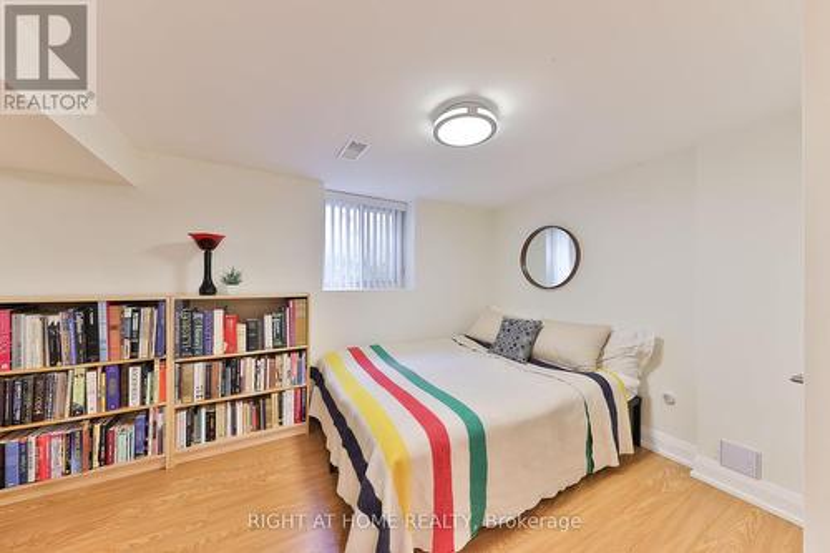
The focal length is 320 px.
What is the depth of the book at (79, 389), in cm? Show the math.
Edge pixels: (79, 368), (77, 415)
True size ≈ 26.6 cm
Size in the image = √((79 - 77)² + (415 - 368)²) = 47 px
Distance = focal length × true size / size in the image = 320 × 26.6 / 47 = 181.1 cm
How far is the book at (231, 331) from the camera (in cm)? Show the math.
Edge pixels: (230, 314), (230, 353)
True size ≈ 27.5 cm
Size in the image = 353 - 314 = 39 px
Distance = focal length × true size / size in the image = 320 × 27.5 / 39 = 225.6 cm
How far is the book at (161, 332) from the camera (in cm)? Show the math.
Edge pixels: (161, 301), (160, 357)
True size ≈ 34.9 cm
Size in the image = √((161 - 160)² + (357 - 301)²) = 56 px
Distance = focal length × true size / size in the image = 320 × 34.9 / 56 = 199.4 cm
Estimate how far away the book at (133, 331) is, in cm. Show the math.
Edge pixels: (133, 310), (132, 358)
True size ≈ 29.2 cm
Size in the image = √((133 - 132)² + (358 - 310)²) = 48 px
Distance = focal length × true size / size in the image = 320 × 29.2 / 48 = 194.7 cm
